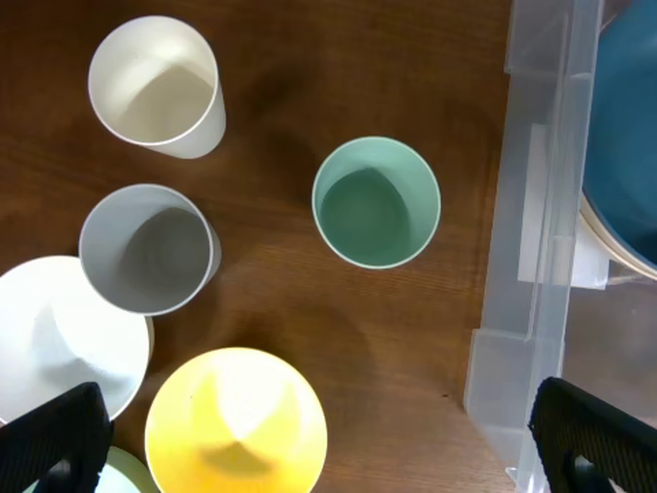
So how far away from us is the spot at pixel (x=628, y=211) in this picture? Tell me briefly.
Depth: 0.327 metres.
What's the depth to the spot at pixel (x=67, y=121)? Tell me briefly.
Somewhere near 0.341 metres.
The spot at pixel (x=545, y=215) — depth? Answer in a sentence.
It's 0.230 metres away.
